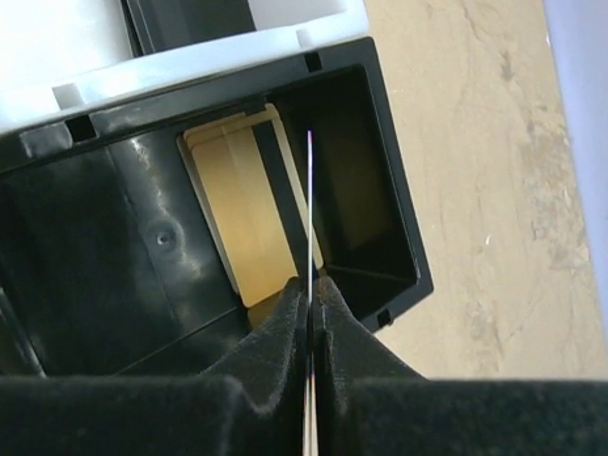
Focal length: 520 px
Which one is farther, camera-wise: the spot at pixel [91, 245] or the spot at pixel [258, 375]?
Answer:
The spot at pixel [91, 245].
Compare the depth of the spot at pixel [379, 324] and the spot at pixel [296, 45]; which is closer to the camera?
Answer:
The spot at pixel [296, 45].
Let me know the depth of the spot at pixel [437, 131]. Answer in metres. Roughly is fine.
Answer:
0.36 m.
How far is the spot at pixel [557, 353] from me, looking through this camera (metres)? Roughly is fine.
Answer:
0.47 m.
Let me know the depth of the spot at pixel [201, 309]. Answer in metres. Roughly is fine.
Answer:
0.26 m.
